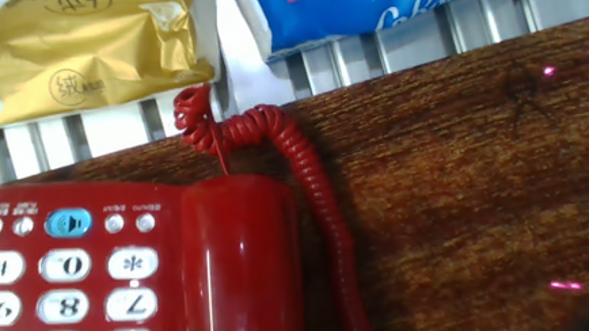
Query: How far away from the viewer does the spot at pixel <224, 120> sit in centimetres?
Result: Depth: 31.7 centimetres.
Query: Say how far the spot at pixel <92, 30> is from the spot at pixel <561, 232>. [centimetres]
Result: The distance is about 24.9 centimetres.
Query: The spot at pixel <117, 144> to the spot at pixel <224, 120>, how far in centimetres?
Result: Roughly 5.7 centimetres in a straight line.
